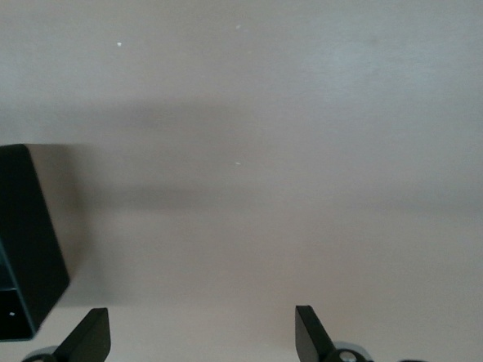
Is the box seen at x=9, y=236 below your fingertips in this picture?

No.

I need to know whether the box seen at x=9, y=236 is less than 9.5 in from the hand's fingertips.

No.

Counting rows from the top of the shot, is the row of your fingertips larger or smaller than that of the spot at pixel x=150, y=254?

Larger.

